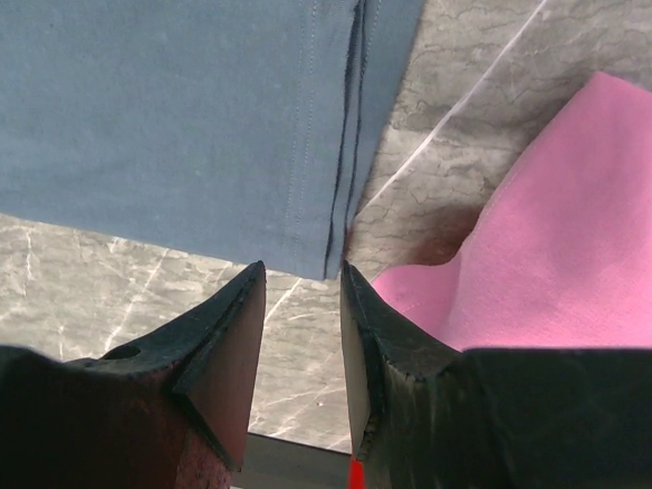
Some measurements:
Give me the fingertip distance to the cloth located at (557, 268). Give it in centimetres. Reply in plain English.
The straight-line distance between the gripper tips and the cloth located at (557, 268) is 9.1 cm.

